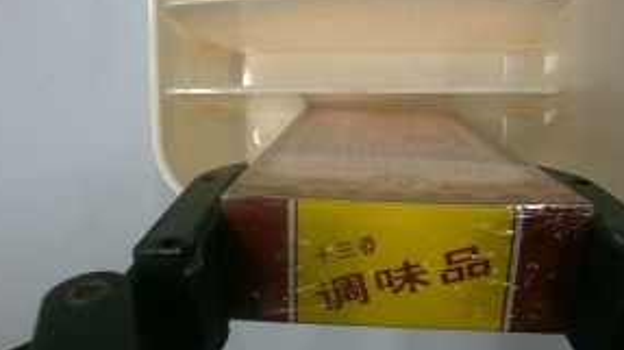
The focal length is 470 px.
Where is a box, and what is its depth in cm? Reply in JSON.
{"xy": [403, 229], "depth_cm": 7.5}
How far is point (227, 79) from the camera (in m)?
0.201
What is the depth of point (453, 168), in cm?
9.4
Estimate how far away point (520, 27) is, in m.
0.160
